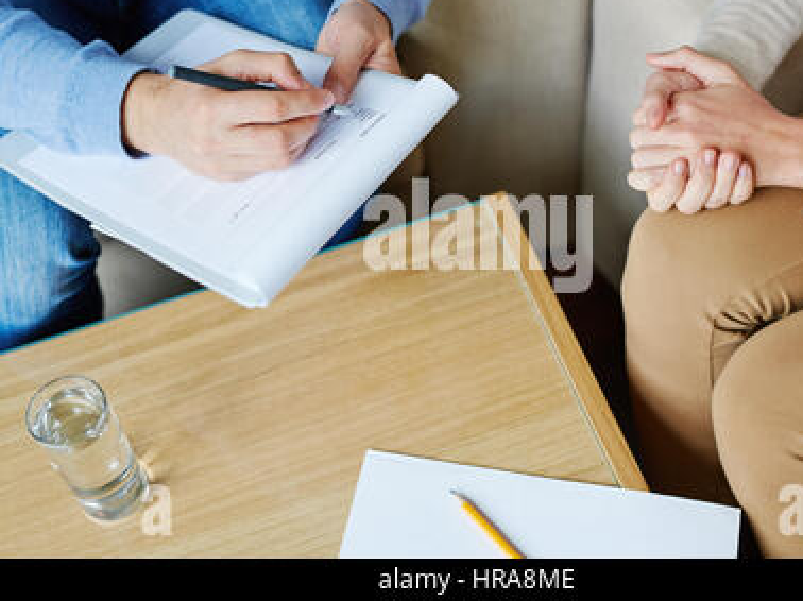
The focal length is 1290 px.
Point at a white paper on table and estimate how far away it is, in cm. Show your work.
Location: (523, 519)
Opposite edges: (353, 506), (736, 531)
Span in the image = √((736 - 353)² + (531 - 506)²) = 384 px
True span ≈ 28.2 cm
Distance from the camera = focal length × true span / span in the image = 1290 × 28.2 / 384 = 94.7 cm
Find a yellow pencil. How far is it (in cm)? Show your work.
Location: (487, 527)
Opposite edges: (451, 491), (519, 557)
Span in the image = √((519 - 451)² + (557 - 491)²) = 95 px
True span ≈ 6.8 cm
Distance from the camera = focal length × true span / span in the image = 1290 × 6.8 / 95 = 92.3 cm
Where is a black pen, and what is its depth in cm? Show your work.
Location: (232, 83)
Opposite edges: (166, 71), (351, 111)
Span in the image = √((351 - 166)² + (111 - 71)²) = 189 px
True span ≈ 14.8 cm
Distance from the camera = focal length × true span / span in the image = 1290 × 14.8 / 189 = 101.0 cm
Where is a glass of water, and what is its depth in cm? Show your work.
Location: (88, 447)
Opposite edges: (49, 383), (128, 514)
Span in the image = √((128 - 49)² + (514 - 383)²) = 153 px
True span ≈ 11.3 cm
Distance from the camera = focal length × true span / span in the image = 1290 × 11.3 / 153 = 95.3 cm
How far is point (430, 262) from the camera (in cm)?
109.8
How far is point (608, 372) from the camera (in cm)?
147.2
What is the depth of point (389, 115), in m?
1.033
